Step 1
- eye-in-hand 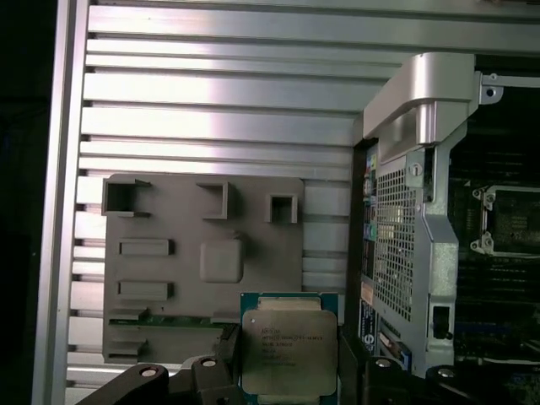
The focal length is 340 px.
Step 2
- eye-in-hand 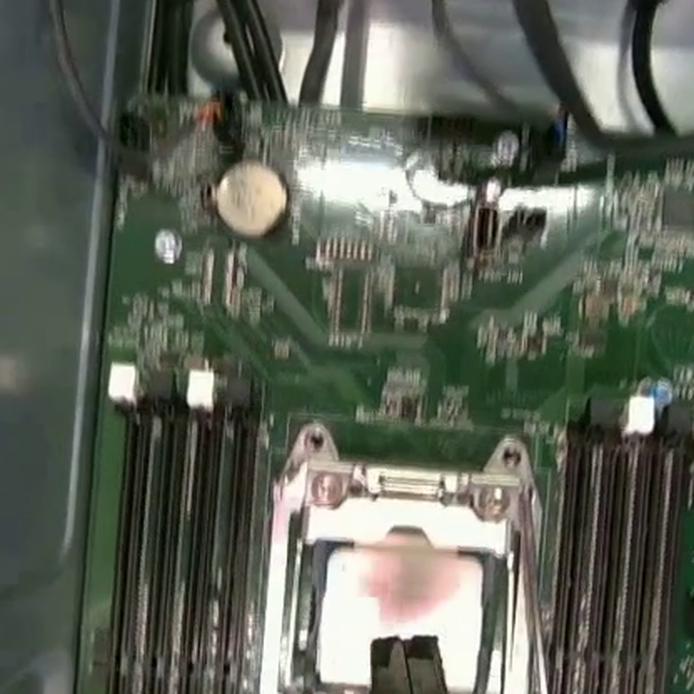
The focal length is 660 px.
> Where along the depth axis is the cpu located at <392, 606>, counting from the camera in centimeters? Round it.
In this image, the depth of the cpu located at <392, 606> is roughly 18 cm.
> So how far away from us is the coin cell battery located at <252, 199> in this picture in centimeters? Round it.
Along the camera's viewing axis, the coin cell battery located at <252, 199> is 18 cm out.
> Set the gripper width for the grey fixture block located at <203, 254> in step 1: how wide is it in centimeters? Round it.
The true width of the grey fixture block located at <203, 254> in step 1 is 3 cm.
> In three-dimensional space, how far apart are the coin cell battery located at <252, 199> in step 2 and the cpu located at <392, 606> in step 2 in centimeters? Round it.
The coin cell battery located at <252, 199> in step 2 and the cpu located at <392, 606> in step 2 sit about 12 cm from each other.
